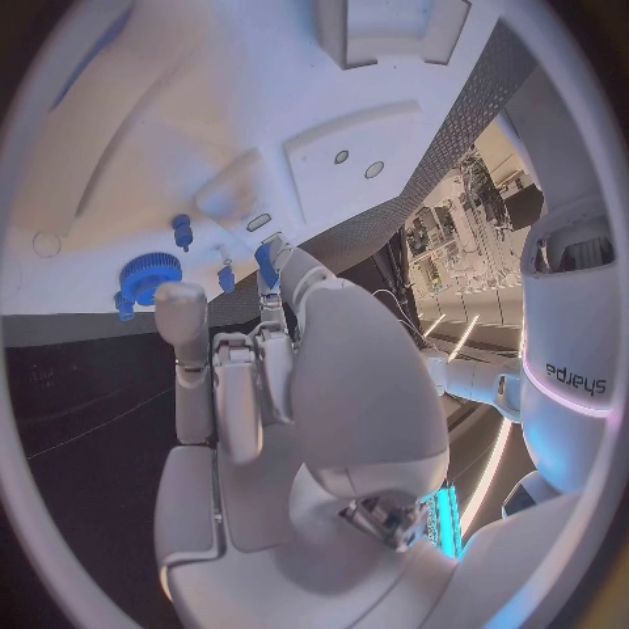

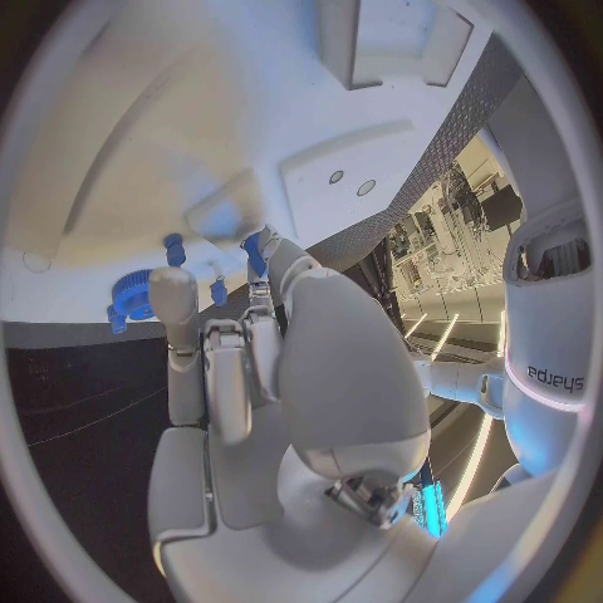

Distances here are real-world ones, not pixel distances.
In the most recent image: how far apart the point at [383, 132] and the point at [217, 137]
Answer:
~11.2cm
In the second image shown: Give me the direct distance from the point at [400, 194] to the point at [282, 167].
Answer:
~21.7cm
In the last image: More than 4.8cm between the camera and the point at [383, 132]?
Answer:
yes
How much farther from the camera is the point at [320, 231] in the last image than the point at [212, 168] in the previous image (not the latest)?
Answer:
12.4cm
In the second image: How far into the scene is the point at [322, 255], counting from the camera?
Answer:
~33.6cm
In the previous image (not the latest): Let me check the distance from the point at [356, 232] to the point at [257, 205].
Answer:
~25.5cm
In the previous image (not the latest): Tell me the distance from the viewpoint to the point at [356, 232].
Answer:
~33.5cm
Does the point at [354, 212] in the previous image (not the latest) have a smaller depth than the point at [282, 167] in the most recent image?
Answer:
no
